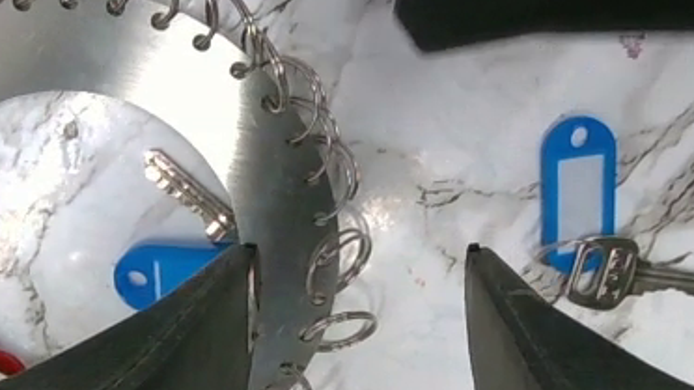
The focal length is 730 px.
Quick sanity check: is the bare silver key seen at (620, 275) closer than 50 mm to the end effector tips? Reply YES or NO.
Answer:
NO.
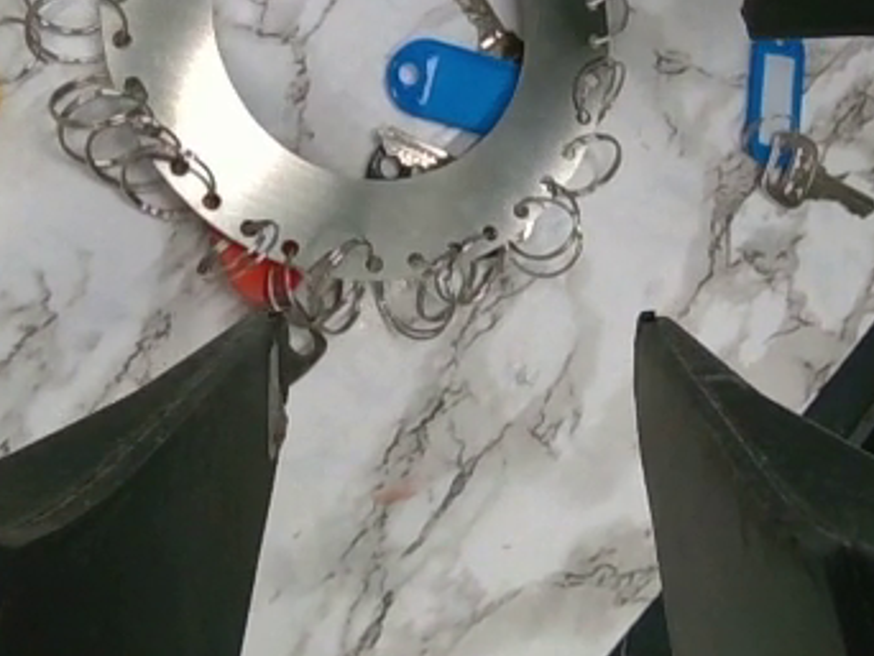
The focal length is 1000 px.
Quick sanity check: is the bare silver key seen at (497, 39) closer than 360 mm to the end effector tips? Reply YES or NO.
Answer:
YES.
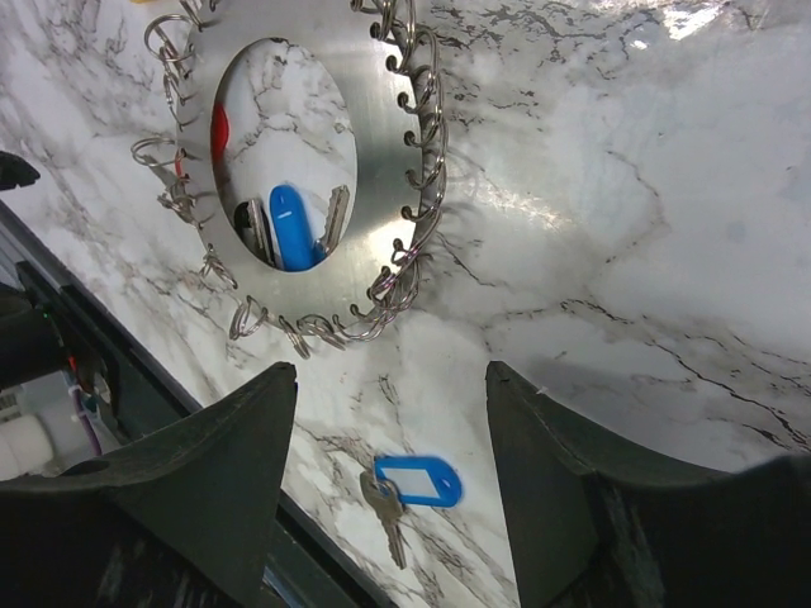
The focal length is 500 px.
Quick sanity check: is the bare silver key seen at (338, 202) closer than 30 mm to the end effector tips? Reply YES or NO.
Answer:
NO.
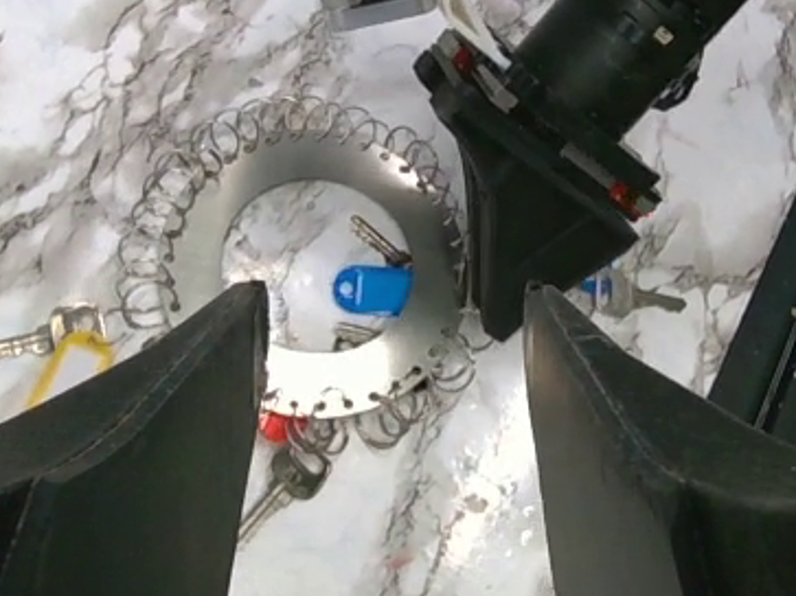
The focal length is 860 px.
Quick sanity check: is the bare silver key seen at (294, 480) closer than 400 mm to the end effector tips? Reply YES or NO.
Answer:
YES.
